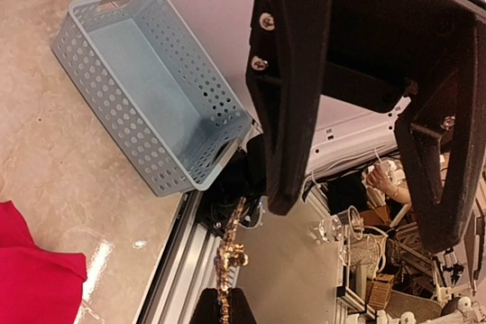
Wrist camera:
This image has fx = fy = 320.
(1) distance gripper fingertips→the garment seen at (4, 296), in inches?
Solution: 8.2
